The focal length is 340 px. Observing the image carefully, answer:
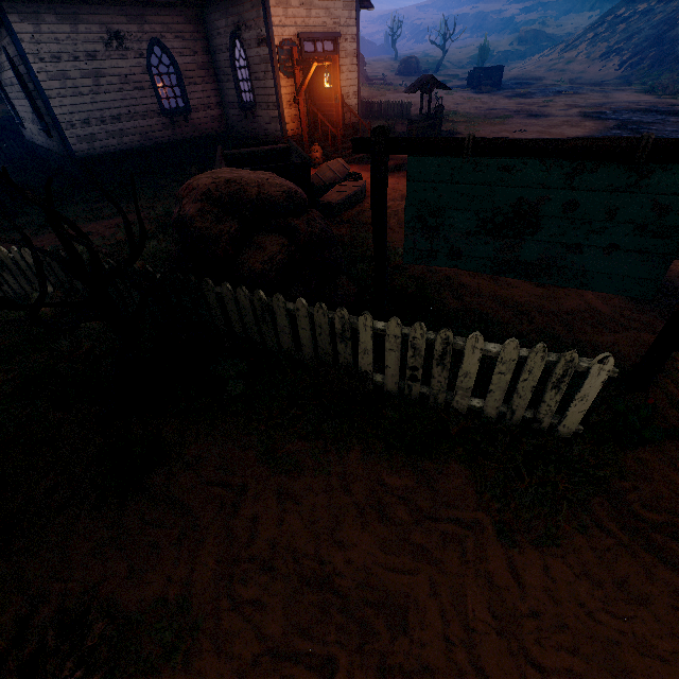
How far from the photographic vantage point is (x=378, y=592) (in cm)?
238

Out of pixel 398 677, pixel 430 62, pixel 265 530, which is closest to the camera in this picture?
pixel 398 677

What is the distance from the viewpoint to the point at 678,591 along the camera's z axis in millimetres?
2268

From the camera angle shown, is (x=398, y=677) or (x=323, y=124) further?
(x=323, y=124)

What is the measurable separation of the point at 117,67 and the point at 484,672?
1673 centimetres

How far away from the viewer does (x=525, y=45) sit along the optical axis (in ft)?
189

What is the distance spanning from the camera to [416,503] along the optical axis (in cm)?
283

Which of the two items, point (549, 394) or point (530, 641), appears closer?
point (530, 641)

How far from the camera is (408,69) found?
46.2m

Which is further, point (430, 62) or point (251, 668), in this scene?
point (430, 62)

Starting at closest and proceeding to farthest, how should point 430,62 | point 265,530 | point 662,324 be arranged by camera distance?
point 265,530, point 662,324, point 430,62

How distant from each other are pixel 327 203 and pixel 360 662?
781 cm

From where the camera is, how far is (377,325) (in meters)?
3.33

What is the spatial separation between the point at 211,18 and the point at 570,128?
15.2 meters

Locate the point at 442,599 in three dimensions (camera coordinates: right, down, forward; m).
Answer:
(0.70, 1.77, 2.31)

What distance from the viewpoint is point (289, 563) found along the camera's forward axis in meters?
2.54

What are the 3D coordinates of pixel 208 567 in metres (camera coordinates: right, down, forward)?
(-0.98, 1.71, 2.55)

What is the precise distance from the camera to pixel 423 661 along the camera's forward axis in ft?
6.82

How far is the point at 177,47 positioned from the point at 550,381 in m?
16.3

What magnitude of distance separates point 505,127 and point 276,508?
779 inches

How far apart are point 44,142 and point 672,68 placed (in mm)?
44679

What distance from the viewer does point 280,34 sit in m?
10.8

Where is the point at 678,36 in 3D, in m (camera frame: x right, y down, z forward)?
(29.91, -26.72, 29.95)
